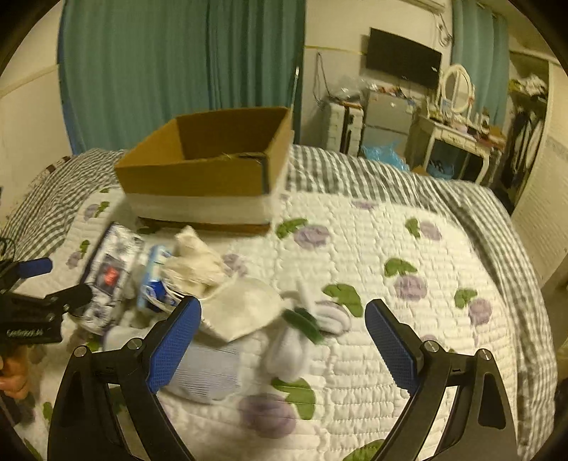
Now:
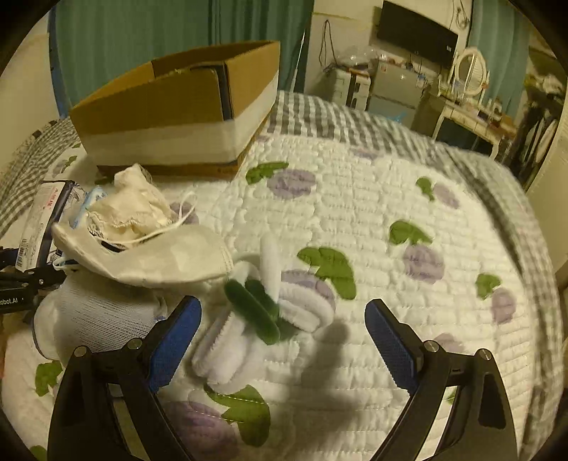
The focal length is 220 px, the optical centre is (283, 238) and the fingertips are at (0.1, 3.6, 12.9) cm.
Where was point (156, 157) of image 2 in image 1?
[201, 218]
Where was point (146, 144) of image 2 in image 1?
[193, 208]
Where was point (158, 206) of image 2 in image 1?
[217, 264]
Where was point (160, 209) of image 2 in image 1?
[218, 265]
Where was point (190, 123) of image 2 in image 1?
[235, 196]
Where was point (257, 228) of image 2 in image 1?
[292, 273]
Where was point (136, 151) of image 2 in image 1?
[183, 212]
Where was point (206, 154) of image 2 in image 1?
[247, 218]
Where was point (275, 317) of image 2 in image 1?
[316, 326]
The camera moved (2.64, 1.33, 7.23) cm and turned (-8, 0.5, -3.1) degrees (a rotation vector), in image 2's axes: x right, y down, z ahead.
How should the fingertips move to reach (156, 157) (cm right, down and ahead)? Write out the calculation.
Same point in image 1: (201, 218)
Lens distortion: too large to triangulate
Depth ≈ 17.6 cm
Right of the camera ≈ -12.3 cm
Down from the camera ≈ -7.8 cm
Offset = (right, down, depth) - fingertips = (-12.3, -7.8, 17.6) - (0.1, 3.6, 12.9) = (-12.4, -11.4, 4.7) cm
Between the fingers? no
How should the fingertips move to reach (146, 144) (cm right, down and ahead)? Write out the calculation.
Same point in image 1: (193, 208)
Lens distortion: too large to triangulate
Depth ≈ 16.2 cm
Right of the camera ≈ -12.7 cm
Down from the camera ≈ -8.7 cm
Offset = (right, down, depth) - fingertips = (-12.7, -8.7, 16.2) - (0.1, 3.6, 12.9) = (-12.8, -12.3, 3.3) cm
Between the fingers? no
